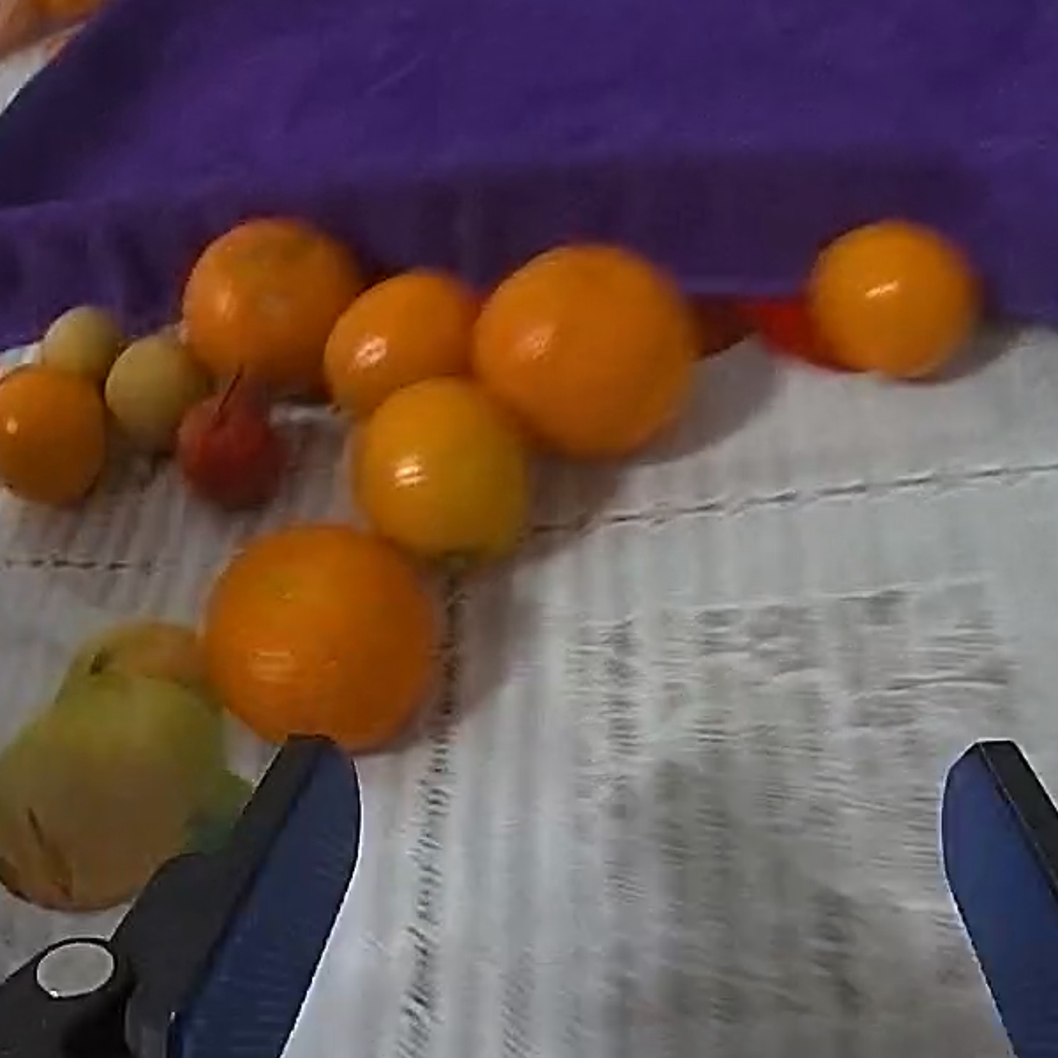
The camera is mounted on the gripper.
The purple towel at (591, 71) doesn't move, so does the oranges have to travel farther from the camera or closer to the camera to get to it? farther
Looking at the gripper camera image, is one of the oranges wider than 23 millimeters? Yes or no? Yes
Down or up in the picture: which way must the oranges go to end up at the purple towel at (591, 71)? up
